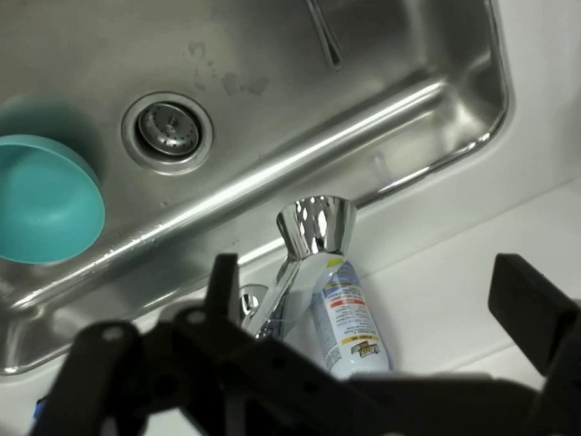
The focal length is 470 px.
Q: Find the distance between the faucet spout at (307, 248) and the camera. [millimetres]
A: 314 mm
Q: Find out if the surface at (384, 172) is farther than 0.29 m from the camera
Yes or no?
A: yes
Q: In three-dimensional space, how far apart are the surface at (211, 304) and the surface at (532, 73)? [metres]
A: 0.471 m
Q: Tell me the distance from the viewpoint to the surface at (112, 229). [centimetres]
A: 65.6 cm
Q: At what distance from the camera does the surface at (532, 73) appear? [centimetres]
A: 47.6 cm
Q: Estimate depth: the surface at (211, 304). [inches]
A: 4.8 in
